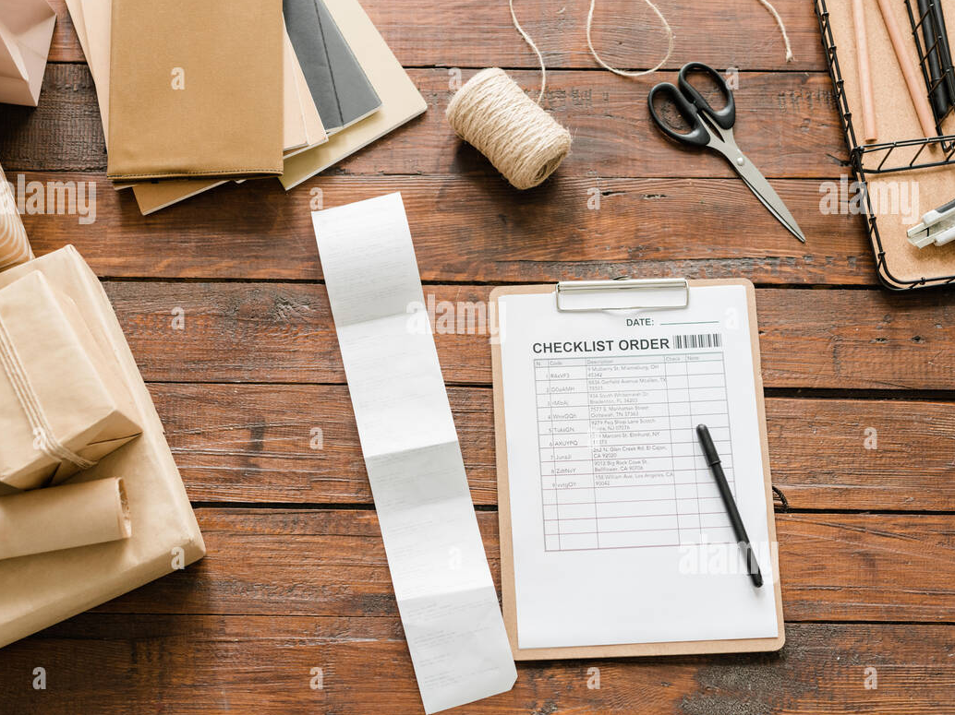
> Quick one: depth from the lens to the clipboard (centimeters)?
The estimated depth of the clipboard from the camera is 80.3 cm.
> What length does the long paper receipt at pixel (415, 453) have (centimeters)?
The estimated length of the long paper receipt at pixel (415, 453) is 41.6 cm.
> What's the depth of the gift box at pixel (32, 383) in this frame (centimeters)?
Along the camera's viewing axis, the gift box at pixel (32, 383) is 66.1 cm out.
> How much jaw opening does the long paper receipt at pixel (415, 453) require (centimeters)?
The estimated width of the long paper receipt at pixel (415, 453) is 7.6 cm.
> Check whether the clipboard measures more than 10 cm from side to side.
Yes
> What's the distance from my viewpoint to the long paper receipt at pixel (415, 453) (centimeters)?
Measured from the camera, the long paper receipt at pixel (415, 453) is 78.0 cm away.
